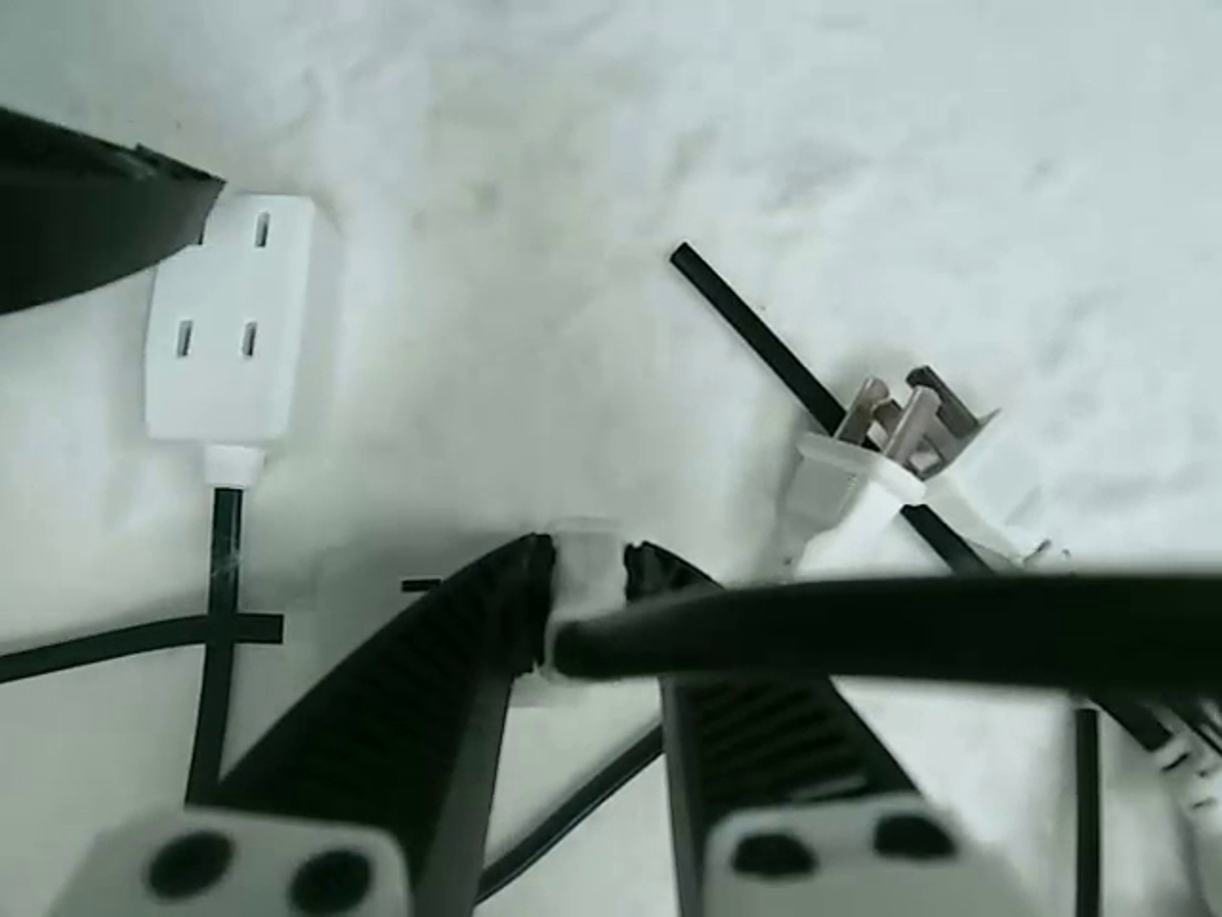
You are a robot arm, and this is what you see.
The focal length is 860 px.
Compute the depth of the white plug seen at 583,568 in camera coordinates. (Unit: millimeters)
130 millimeters or so.

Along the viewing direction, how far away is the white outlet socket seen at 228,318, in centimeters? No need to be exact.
The depth is 16 centimeters.

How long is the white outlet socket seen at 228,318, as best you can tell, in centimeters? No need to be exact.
My estimate is 5 centimeters.

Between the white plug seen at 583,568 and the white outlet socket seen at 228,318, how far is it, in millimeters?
That's roughly 86 millimeters.

